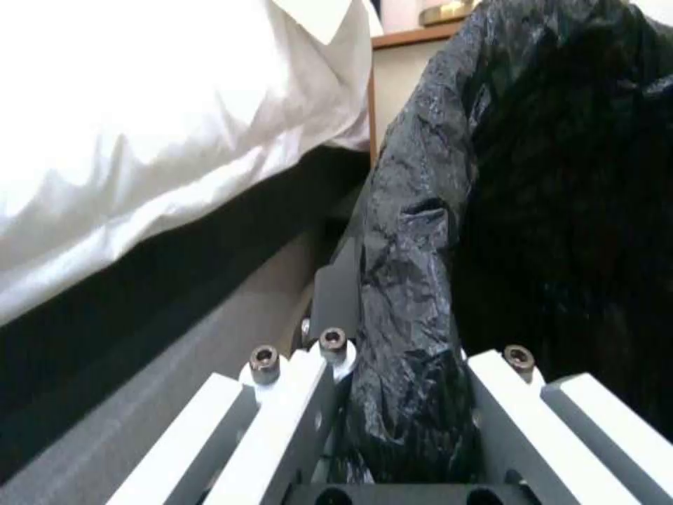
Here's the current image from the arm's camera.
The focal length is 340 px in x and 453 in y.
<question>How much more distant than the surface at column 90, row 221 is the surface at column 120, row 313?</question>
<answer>6.8 cm</answer>
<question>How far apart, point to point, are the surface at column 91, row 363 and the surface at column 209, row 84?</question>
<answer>23.6 cm</answer>
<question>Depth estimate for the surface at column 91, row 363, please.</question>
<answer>32.1 cm</answer>
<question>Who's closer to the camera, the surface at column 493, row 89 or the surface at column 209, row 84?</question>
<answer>the surface at column 493, row 89</answer>
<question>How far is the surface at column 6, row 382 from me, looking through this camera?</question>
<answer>26.4 cm</answer>
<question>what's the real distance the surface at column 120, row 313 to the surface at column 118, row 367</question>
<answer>4.4 cm</answer>
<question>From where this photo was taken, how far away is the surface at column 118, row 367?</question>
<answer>34.8 cm</answer>
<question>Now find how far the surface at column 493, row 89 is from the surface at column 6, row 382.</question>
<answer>36.5 cm</answer>
